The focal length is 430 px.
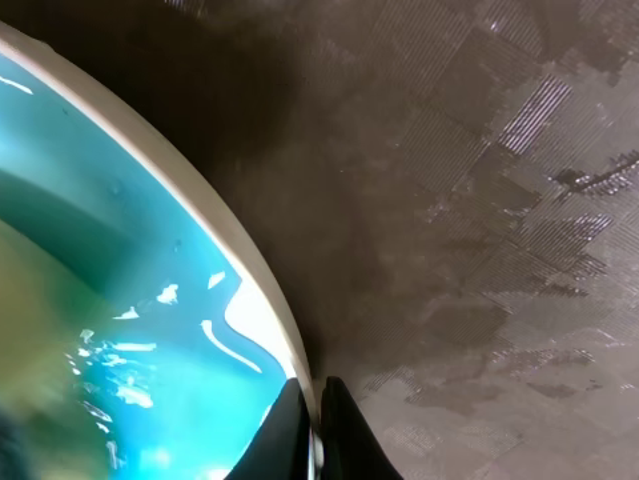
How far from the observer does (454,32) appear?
0.064m

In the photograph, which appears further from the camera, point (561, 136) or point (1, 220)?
point (1, 220)

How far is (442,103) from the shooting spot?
69 mm

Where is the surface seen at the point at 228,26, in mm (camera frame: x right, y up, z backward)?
(-15, 35, -70)

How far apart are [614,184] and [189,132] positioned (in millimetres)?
73

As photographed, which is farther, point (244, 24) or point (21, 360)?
point (21, 360)

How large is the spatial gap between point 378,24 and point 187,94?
3.5 cm

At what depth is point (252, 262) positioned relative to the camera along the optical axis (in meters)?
0.086

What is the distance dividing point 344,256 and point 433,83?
0.117 ft

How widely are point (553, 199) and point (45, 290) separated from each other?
10.1cm

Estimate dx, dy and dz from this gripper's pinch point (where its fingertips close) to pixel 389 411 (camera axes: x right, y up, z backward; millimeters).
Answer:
(18, -7, -10)

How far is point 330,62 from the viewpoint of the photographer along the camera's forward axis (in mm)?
69

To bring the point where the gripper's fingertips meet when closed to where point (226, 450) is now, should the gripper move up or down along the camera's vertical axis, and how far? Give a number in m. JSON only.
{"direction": "down", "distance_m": 0.019}

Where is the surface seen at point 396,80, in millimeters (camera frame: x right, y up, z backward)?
(12, 25, -69)

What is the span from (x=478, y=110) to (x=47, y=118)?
74 mm

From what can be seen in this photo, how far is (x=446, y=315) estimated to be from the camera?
3.44 inches

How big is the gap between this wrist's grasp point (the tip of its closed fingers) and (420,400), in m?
0.025

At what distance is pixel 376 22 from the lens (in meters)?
0.065

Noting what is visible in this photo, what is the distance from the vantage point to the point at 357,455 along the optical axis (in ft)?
0.200

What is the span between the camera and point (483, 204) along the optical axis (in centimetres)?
7.5

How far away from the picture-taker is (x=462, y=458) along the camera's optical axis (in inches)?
4.20

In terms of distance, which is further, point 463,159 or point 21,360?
point 21,360

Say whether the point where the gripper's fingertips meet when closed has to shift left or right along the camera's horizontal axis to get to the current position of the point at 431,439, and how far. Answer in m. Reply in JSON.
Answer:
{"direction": "right", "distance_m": 0.029}

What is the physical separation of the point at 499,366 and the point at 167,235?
2.87 inches

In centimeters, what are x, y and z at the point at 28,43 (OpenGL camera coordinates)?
(-5.2, 3.5, -7.5)
